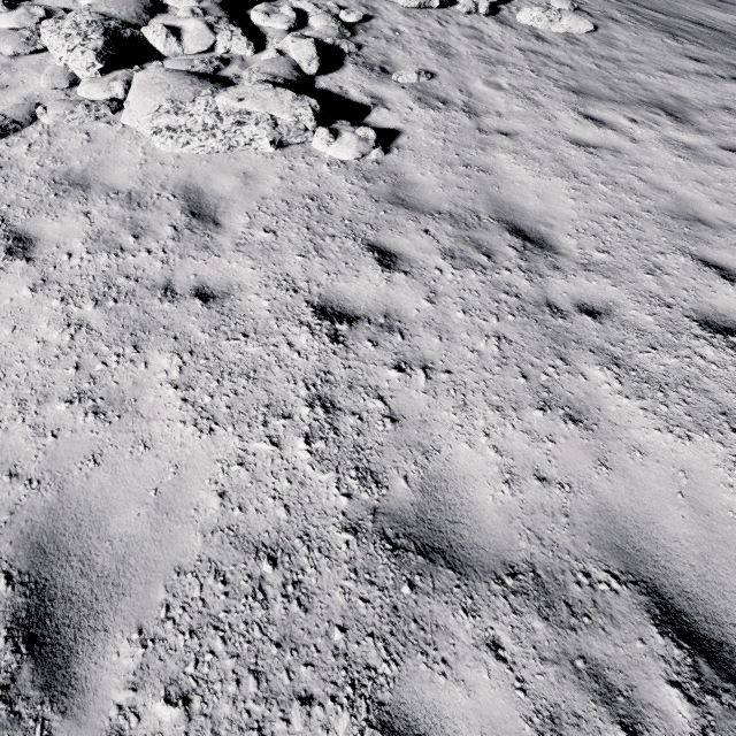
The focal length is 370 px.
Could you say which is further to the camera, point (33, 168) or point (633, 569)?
point (33, 168)

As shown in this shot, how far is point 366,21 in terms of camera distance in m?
8.35

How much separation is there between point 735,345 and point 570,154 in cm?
403

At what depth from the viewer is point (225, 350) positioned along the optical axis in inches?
138

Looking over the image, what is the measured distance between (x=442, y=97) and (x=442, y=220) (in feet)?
12.5

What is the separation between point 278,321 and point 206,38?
6708mm

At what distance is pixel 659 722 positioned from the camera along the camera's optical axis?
2.14 metres

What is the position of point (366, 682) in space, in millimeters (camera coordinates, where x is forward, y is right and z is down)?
(2201, -10, 1881)

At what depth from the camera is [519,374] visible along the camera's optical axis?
3.51m

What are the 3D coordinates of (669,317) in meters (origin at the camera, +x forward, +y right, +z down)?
(4.02, 3.30, -0.55)

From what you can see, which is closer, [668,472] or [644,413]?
[668,472]

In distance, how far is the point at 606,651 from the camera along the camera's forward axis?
2.33 meters

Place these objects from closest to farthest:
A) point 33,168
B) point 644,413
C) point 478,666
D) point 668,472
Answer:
1. point 478,666
2. point 668,472
3. point 644,413
4. point 33,168

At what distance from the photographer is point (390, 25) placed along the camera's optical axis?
8.38m

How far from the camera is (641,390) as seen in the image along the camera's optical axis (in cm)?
349

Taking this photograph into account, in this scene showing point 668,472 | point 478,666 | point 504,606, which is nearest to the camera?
point 478,666

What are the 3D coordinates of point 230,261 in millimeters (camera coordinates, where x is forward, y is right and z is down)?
(4113, -1536, -1189)

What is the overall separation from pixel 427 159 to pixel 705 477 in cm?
525

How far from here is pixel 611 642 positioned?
2361 millimetres

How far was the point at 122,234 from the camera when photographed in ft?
14.0

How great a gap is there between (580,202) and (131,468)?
20.5 ft

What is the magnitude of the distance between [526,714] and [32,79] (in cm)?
1012

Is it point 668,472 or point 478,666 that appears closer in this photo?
point 478,666
